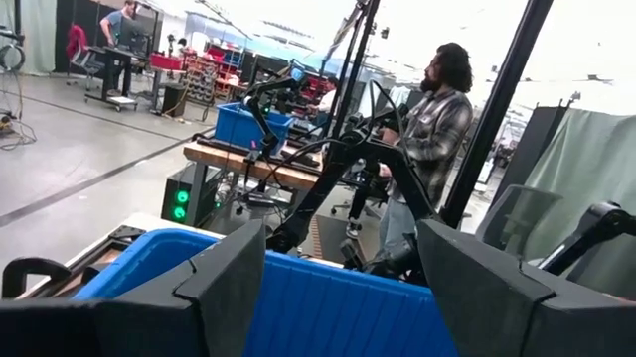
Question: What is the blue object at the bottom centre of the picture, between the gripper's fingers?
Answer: A blue plastic bin

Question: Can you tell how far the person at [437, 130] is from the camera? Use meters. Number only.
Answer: 1.62

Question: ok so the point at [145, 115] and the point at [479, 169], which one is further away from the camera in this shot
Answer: point at [145, 115]

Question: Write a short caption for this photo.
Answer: Robot arms and people in a workshop

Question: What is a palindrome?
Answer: A palindrome is a word or phrase that reads the same forwards and backwards, such as "level".

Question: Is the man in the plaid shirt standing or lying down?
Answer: Standing

